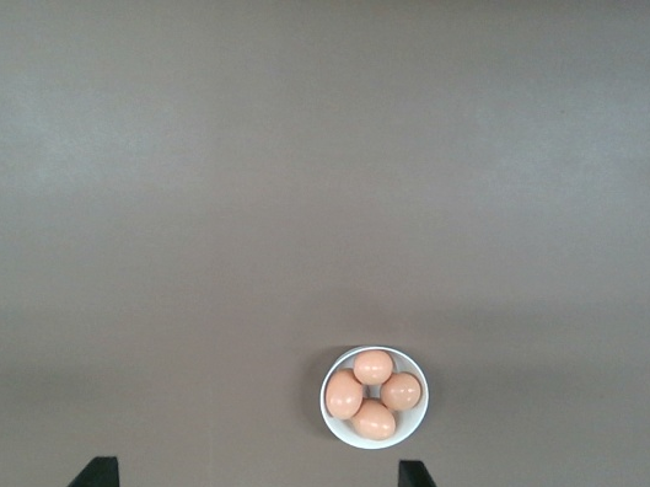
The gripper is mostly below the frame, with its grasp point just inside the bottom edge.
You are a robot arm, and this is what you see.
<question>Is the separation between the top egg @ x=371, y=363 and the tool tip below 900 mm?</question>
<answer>Yes</answer>
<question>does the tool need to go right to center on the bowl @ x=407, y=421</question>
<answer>Yes</answer>
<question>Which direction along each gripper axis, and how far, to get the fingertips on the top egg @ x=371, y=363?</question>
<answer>Right 0.096 m, down 0.050 m, forward 0.337 m</answer>
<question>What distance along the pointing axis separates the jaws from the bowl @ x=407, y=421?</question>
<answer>0.364 m</answer>
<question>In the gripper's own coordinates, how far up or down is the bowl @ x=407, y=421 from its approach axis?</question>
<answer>Down 0.125 m</answer>
